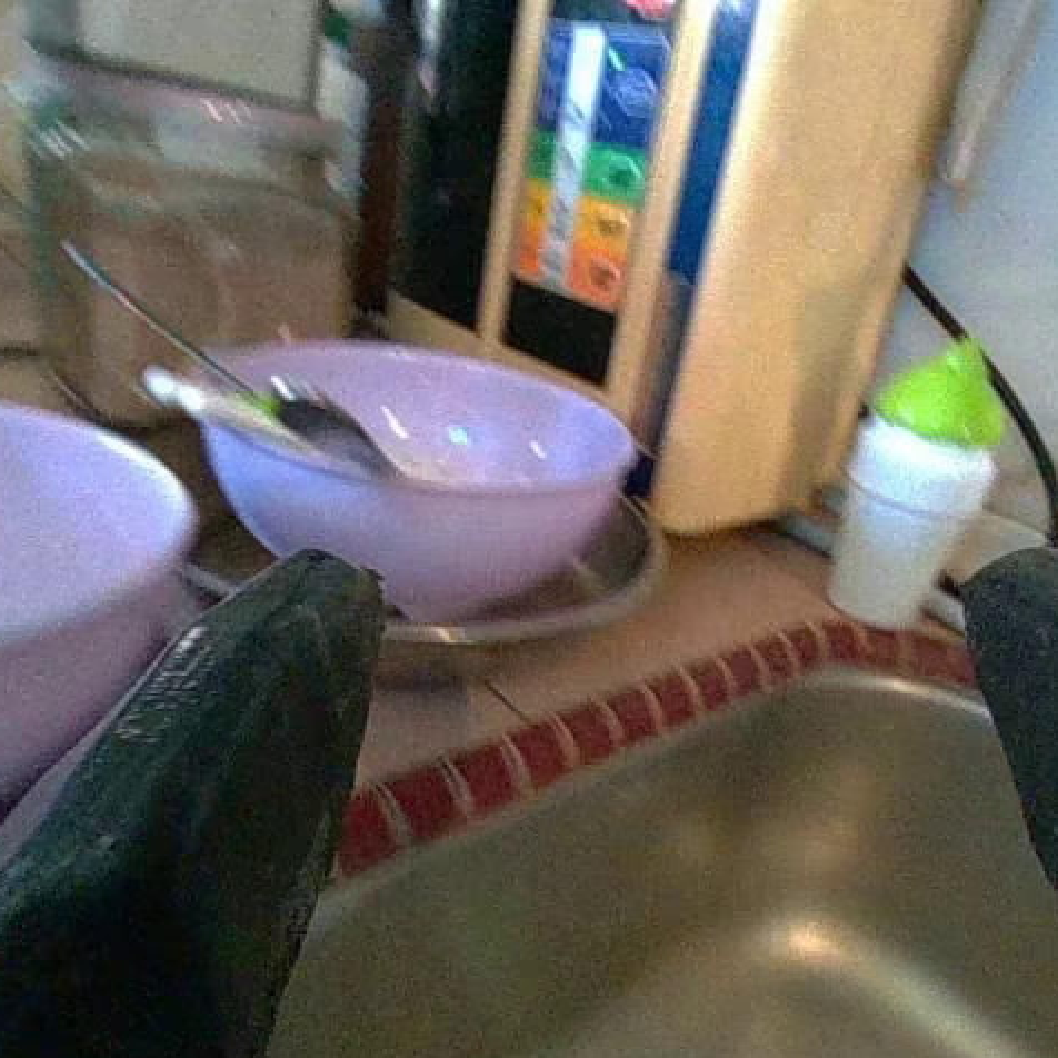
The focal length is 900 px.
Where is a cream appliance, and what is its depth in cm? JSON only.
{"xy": [661, 198], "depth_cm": 32.4}
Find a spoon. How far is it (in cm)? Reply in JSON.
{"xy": [305, 410], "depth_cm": 24.8}
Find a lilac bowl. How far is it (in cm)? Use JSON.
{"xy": [516, 461], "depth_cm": 33.3}
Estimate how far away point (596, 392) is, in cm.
35.9
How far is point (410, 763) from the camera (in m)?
0.23
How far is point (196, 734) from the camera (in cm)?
6.2
